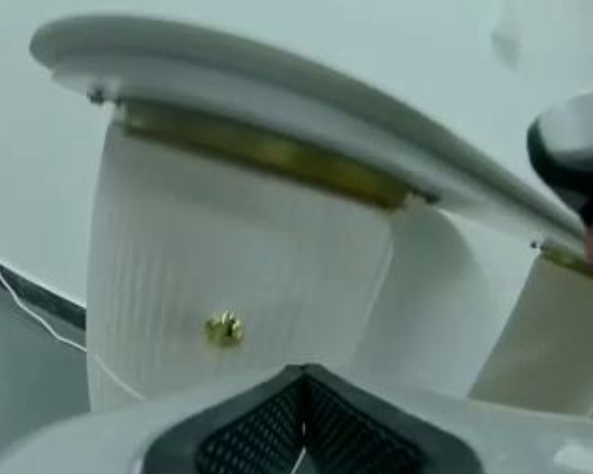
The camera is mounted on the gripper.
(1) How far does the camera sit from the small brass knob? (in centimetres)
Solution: 21.0
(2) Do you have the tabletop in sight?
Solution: yes
